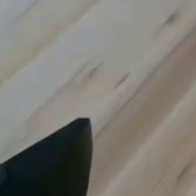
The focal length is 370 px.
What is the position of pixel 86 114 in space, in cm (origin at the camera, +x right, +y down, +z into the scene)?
(-0.7, 1.2, 29.0)

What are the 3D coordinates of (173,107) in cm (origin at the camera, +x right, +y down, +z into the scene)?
(5.7, 0.7, 27.7)

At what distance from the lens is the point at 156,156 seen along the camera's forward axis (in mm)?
258

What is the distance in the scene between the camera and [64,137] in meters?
0.094

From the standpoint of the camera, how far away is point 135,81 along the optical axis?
298 mm

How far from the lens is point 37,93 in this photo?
311mm

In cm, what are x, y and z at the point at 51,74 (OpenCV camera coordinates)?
(-3.8, -2.0, 32.0)

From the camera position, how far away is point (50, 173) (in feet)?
0.259

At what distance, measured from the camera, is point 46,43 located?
0.342 m

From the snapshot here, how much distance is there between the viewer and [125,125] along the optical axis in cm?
27.8

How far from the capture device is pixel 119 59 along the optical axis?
0.314 meters

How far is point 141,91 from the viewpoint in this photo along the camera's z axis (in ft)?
0.955

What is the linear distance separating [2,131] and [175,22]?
17.0 cm

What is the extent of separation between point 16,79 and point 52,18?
7.4 cm

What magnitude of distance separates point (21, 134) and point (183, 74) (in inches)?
5.22

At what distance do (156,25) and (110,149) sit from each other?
12.3 centimetres

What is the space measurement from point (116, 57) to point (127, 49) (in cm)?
1.3

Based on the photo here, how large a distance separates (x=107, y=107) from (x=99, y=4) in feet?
0.392
